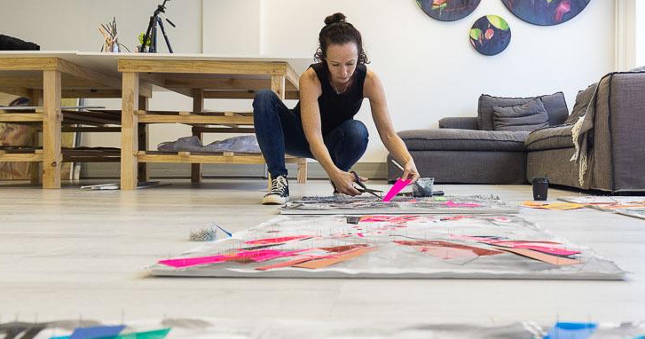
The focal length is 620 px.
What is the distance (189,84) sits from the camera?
4002mm

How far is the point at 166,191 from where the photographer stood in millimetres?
3341

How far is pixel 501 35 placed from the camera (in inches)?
219

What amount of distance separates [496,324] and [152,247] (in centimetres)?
80

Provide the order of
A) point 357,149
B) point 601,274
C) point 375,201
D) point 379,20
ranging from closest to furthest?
point 601,274
point 375,201
point 357,149
point 379,20

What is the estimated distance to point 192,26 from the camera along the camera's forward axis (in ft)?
19.0

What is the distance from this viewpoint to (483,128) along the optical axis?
5279 millimetres

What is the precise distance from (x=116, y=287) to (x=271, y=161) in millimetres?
1808

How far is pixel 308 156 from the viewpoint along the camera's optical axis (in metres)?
2.97

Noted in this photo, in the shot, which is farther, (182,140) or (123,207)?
(182,140)

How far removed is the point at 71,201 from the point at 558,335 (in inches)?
91.1

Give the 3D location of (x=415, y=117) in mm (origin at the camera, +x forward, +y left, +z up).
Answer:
(5734, -871, 485)

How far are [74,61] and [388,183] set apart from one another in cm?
239

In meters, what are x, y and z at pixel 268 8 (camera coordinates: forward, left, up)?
(5.76, 0.50, 1.51)

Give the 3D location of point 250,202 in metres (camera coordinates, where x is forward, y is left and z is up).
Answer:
(2.45, 0.28, -0.13)

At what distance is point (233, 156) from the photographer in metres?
3.36

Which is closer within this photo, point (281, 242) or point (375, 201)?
point (281, 242)

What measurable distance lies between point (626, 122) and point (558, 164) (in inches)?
36.4

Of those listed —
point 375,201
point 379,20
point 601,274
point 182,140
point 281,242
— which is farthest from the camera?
point 379,20

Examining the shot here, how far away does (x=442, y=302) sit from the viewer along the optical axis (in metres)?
0.75

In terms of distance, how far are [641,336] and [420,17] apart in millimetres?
5373

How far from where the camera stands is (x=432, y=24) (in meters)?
5.65

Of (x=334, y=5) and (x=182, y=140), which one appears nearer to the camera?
(x=182, y=140)
